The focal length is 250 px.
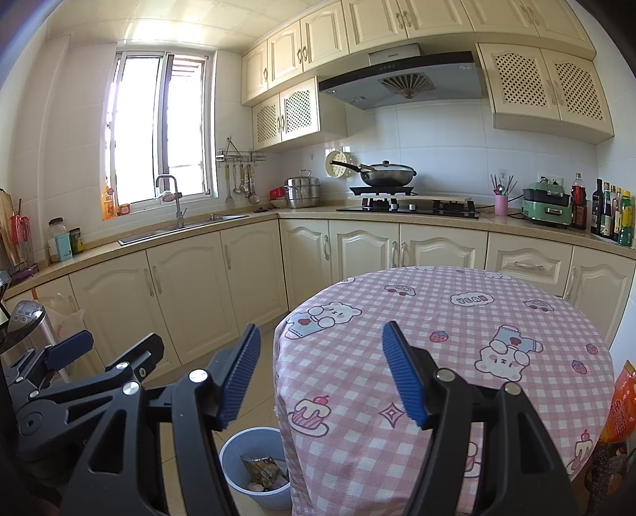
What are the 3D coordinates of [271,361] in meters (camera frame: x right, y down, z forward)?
(-0.285, 0.553, 1.323)

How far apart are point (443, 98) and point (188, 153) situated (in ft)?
6.308

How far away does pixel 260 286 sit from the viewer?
1532 mm

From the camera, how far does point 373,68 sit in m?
0.937

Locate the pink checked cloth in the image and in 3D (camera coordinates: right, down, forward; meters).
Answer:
(445,334), at (0.181, 0.099, 0.315)

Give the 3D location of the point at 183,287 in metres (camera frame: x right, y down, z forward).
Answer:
(-0.706, 0.108, 1.111)

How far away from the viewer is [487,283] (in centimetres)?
45.4

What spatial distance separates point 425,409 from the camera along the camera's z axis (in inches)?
2.67

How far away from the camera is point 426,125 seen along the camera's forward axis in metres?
1.304

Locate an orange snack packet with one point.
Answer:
(620,401)

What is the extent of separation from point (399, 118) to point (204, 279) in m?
1.603

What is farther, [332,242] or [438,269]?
[332,242]

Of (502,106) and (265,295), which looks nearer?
(502,106)

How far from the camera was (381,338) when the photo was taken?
0.328 meters

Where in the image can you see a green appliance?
(546,204)

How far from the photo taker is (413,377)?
3.21 inches

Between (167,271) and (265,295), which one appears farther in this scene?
(265,295)

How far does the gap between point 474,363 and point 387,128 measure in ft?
5.482

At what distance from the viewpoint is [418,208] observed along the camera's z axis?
3.881 ft

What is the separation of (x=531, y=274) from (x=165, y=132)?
7.769 ft
